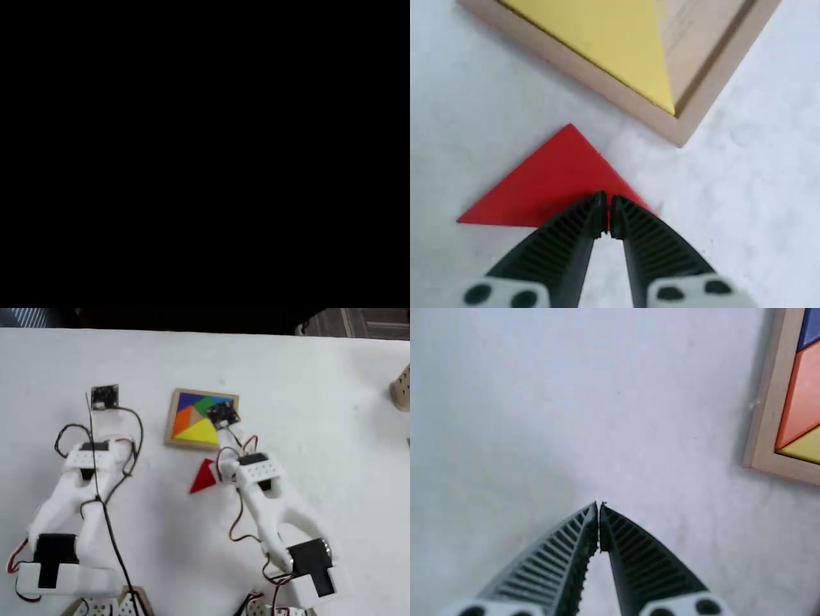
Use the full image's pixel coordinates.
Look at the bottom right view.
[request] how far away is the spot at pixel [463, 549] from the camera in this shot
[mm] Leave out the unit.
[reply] 139
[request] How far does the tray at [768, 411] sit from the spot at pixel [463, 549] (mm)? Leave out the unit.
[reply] 164
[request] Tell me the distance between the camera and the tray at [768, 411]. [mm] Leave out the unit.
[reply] 145
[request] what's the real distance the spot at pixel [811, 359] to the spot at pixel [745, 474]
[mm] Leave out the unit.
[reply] 67
